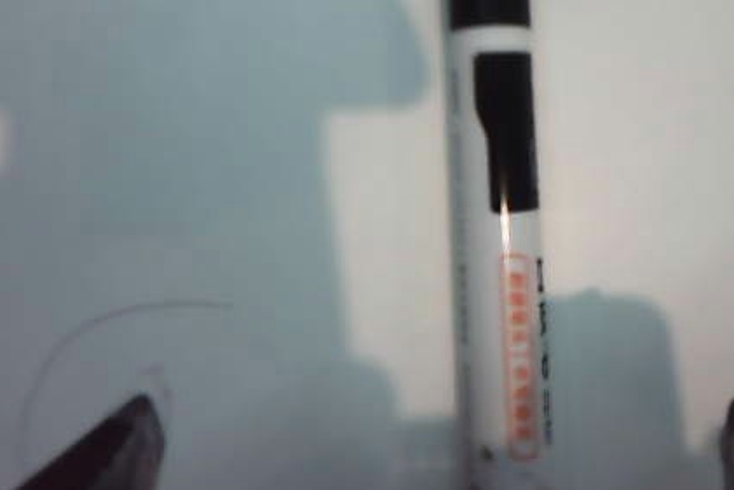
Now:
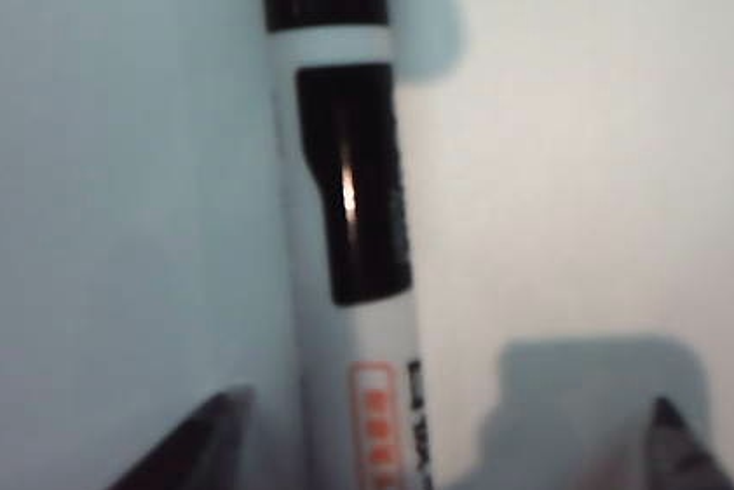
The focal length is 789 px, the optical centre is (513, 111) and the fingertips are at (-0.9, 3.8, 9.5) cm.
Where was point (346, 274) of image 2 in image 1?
[498, 193]
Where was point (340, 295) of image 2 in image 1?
[495, 206]
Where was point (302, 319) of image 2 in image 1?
[467, 223]
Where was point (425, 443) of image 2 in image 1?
[544, 317]
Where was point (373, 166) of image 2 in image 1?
[516, 124]
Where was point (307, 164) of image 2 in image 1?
[478, 118]
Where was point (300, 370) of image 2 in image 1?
[458, 261]
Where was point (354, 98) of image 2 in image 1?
[504, 77]
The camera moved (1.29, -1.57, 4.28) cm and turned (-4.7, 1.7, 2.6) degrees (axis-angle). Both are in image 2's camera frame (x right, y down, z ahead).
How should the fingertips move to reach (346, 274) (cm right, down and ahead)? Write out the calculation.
Same point in image 1: (498, 193)
Lens distortion: small
Without the rotation = (498, 193) rotated by (4.7, -1.7, -2.6) degrees = (477, 129)
Shift in y = 129 − 274 = -145 px
Pixels from centre = 129 − 111 = 18 px
Depth = (focal length × move down − pixels from centre × move ahead) ÷ shift = (789 × (-1.57) − 18 × 4.28) ÷ (-145) = (-1238.73 − 77.04) ÷ (-145) = -1315.77 ÷ (-145) = 9.1 cm
Right of the camera = (x − centre x) × depth ÷ focal length = (346 − 513) × 9.1 ÷ 789 = -1.9 cm
Down from the camera = (y − centre y) × depth ÷ focal length = (274 − 111) × 9.1 ÷ 789 = 1.9 cm
From the fingertips = (right, down, depth) − fingertips = (-1.9, 1.9, 9.1) − (-0.9, 3.8, 9.5) = (-1.0, -1.9, -0.4) cm
Between the fingers? no
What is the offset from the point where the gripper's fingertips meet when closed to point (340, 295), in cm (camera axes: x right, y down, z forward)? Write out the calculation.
Same point in image 1: (495, 206)
Lens distortion: small
Without the rotation = (495, 206) rotated by (4.7, -1.7, -2.6) degrees = (475, 142)
Shift in y = 142 − 295 = -153 px
Pixels from centre = 142 − 111 = 31 px
Depth = (focal length × move down − pixels from centre × move ahead) ÷ shift = (789 × (-1.57) − 31 × 4.28) ÷ (-153) = (-1238.73 − 132.68) ÷ (-153) = -1371.41 ÷ (-153) = 9.0 cm
Right of the camera = (x − centre x) × depth ÷ focal length = (340 − 513) × 9.0 ÷ 789 = -2.0 cm
Down from the camera = (y − centre y) × depth ÷ focal length = (295 − 111) × 9.0 ÷ 789 = 2.1 cm
From the fingertips = (right, down, depth) − fingertips = (-2.0, 2.1, 9.0) − (-0.9, 3.8, 9.5) = (-1.1, -1.7, -0.5) cm
Between the fingers? maybe
